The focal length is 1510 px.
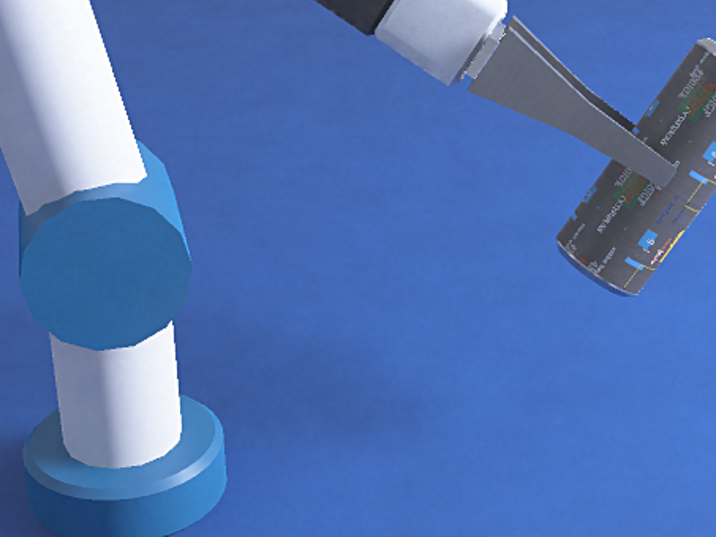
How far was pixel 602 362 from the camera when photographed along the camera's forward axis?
917 mm

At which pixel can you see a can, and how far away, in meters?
(689, 141), 0.759 meters

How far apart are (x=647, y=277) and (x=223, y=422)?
0.26m

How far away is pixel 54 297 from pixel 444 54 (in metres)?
0.23

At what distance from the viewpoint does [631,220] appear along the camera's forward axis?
773 millimetres

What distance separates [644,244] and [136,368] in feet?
0.87

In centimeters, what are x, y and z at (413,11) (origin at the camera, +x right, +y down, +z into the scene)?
(2.8, -12.9, 75.6)

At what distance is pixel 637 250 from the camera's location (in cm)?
77.7

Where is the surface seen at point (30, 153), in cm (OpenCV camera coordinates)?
(-14.9, -5.2, 68.8)

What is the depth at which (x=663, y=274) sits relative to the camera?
1021 mm

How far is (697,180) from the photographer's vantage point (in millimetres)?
766

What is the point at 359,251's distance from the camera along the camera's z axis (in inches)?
41.84

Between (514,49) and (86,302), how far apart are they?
242 mm

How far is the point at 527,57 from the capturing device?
745 millimetres

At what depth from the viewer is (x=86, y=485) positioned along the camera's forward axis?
0.75 meters
